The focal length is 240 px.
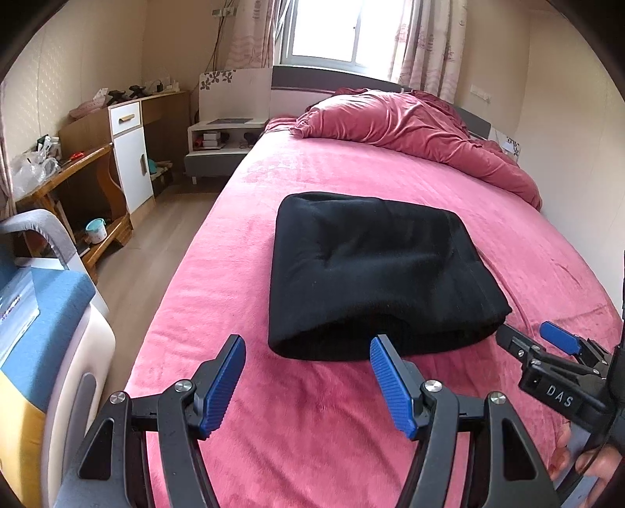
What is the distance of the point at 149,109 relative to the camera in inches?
44.40

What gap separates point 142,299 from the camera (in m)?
0.796

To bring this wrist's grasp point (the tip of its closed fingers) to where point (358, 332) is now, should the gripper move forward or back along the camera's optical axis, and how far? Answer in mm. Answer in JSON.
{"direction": "forward", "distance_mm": 89}

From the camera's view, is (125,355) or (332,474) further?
(125,355)

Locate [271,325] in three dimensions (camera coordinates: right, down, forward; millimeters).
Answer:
(-30, 45, 201)

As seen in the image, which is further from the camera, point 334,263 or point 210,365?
point 334,263

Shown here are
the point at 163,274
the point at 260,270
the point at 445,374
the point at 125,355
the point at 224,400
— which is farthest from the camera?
the point at 163,274

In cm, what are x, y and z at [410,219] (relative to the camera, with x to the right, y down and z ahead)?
(14.6, -7.5, 31.2)

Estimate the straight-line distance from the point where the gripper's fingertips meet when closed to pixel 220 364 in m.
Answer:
0.055

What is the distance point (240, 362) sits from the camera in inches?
4.26

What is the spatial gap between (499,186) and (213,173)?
178.3 cm

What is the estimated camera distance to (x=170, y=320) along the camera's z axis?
10.02 inches

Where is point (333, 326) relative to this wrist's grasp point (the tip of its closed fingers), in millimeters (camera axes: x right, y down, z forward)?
(25, 15, 86)

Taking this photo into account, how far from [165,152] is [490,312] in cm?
220.7

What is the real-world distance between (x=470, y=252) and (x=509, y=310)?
0.104m

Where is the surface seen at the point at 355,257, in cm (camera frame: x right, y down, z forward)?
(5.4, -1.7, 26.3)

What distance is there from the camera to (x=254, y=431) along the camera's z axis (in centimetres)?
18.0

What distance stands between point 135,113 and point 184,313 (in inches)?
54.46

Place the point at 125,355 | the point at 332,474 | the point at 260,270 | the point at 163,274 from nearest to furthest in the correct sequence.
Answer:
1. the point at 332,474
2. the point at 260,270
3. the point at 125,355
4. the point at 163,274

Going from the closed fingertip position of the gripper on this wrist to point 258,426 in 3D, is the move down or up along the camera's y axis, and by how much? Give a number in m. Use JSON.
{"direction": "down", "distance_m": 0.106}

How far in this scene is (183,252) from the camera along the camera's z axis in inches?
39.99

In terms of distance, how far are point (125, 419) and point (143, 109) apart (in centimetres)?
183.9

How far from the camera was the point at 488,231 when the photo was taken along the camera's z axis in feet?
1.638

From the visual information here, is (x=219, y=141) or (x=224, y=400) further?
(x=219, y=141)

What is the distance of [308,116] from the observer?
0.943 m

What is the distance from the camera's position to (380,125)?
91.0cm

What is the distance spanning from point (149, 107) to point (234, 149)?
767 mm
